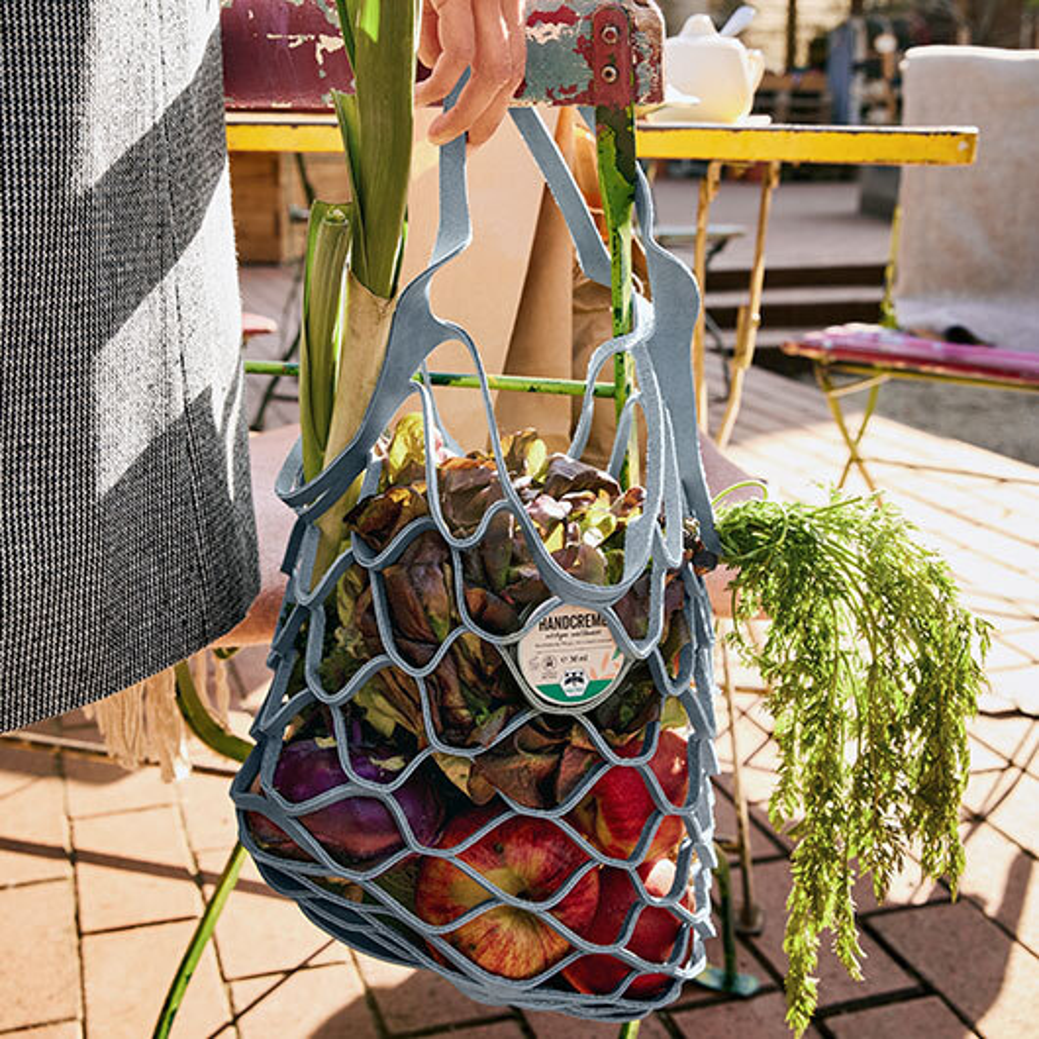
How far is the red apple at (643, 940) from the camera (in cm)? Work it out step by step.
Edge pixels: (670, 861), (627, 996)
Real size ≈ 9.5 cm
Size in pixels = √((670 − 627)² + (996 − 861)²) = 142 px
Focal length ≈ 1220 px
Distance from the camera = focal length × real size / size in pixels = 1220 × 9.5 / 142 = 81.6 cm
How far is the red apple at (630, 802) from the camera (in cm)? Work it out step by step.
Edge pixels: (662, 731), (662, 856)
Real size ≈ 8.0 cm
Size in pixels = 856 − 731 = 125 px
Distance from the camera = focal length × real size / size in pixels = 1220 × 8.0 / 125 = 78.1 cm
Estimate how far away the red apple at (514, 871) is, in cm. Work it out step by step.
Edge pixels: (452, 822), (583, 933)
Real size ≈ 11.1 cm
Size in pixels = √((583 − 452)² + (933 − 822)²) = 172 px
Distance from the camera = focal length × real size / size in pixels = 1220 × 11.1 / 172 = 78.7 cm
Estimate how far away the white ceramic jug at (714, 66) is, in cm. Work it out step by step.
Edge pixels: (741, 7), (741, 122)
Real size ≈ 17.0 cm
Size in pixels = 122 − 7 = 115 px
Distance from the camera = focal length × real size / size in pixels = 1220 × 17.0 / 115 = 180.3 cm
